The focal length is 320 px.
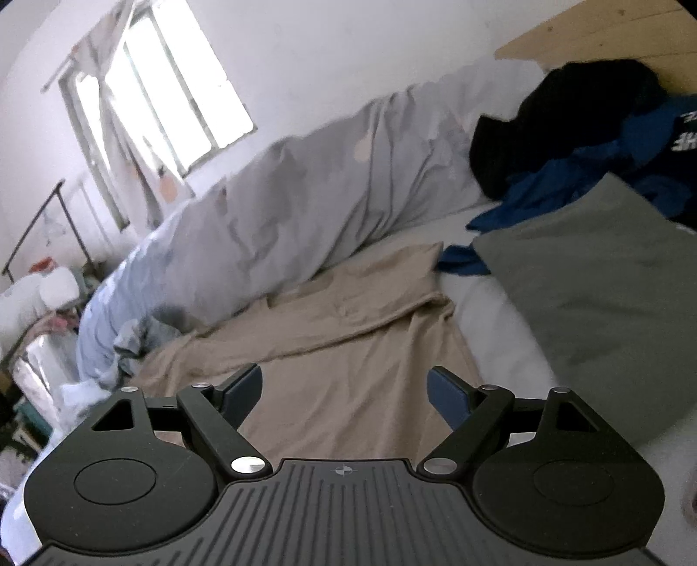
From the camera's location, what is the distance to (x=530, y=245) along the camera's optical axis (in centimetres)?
31.6

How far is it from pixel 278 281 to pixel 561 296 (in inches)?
22.25

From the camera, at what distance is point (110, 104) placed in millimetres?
1082

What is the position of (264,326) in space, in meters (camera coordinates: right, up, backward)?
(-0.139, -0.064, -0.569)

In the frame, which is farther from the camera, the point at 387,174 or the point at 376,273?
the point at 387,174

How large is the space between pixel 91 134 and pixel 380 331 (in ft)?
6.168

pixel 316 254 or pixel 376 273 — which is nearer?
pixel 376 273

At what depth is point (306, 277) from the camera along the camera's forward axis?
2.300 ft

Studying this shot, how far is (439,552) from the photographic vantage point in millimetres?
34

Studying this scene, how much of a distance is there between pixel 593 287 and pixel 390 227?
1.678 ft

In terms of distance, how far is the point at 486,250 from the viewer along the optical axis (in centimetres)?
35.4

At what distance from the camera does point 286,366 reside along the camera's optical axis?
0.417 meters

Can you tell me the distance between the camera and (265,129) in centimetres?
123.6

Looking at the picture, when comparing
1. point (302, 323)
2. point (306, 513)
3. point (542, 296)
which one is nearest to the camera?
point (306, 513)

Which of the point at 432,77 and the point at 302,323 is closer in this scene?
the point at 302,323

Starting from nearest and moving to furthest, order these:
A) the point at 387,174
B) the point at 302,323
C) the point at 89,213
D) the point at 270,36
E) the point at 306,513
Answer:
the point at 306,513 < the point at 302,323 < the point at 387,174 < the point at 270,36 < the point at 89,213

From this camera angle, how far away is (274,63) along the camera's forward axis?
1114 millimetres

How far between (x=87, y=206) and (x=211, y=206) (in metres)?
1.281

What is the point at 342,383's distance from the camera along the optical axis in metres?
0.331

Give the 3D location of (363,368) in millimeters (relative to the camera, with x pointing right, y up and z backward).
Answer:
(22, -82, -337)

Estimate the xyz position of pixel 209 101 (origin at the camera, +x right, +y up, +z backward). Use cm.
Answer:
(-62.9, 89.4, -126.4)

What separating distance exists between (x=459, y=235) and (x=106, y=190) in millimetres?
1742

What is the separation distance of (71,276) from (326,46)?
144.5cm
